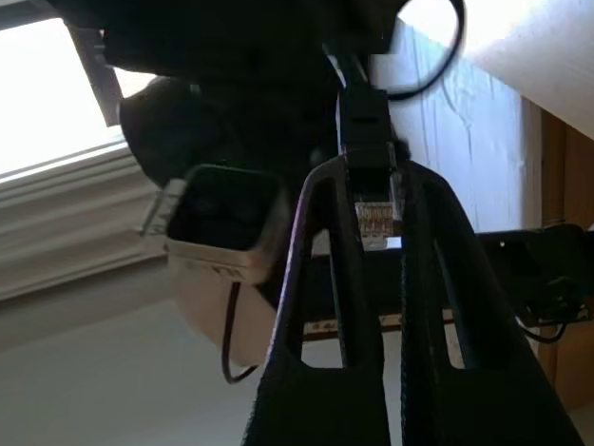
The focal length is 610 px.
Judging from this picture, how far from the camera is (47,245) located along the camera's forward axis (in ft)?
8.217

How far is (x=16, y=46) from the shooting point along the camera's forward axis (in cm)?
227.1

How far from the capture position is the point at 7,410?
2373 millimetres

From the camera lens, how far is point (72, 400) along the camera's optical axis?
2347 mm

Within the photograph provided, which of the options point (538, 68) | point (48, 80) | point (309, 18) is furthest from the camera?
point (48, 80)

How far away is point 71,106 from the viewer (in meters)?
2.414

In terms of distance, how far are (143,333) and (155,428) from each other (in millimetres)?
506

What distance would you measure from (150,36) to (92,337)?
256.1 centimetres

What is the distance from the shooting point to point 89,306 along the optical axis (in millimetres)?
2674

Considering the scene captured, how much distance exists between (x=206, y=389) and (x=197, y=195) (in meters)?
2.112

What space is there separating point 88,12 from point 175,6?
0.107 feet

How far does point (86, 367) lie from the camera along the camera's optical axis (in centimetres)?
248.0

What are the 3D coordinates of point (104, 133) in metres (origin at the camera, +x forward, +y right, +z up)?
(2.479, -0.767, 0.359)

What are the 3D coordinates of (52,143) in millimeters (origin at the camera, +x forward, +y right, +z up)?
(2472, -965, 319)

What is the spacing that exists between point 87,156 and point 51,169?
141 mm

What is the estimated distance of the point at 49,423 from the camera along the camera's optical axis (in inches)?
89.47

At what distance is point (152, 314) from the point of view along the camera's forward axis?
266.3 centimetres

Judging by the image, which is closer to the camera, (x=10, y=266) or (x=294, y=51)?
(x=294, y=51)

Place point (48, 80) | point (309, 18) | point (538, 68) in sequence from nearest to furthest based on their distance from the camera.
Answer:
point (309, 18) → point (538, 68) → point (48, 80)

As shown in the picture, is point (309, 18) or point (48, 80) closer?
point (309, 18)

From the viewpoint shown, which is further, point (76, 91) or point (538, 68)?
point (76, 91)

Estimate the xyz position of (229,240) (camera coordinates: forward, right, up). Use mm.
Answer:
(246, -26, -6)

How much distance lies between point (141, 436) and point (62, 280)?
2.607 ft
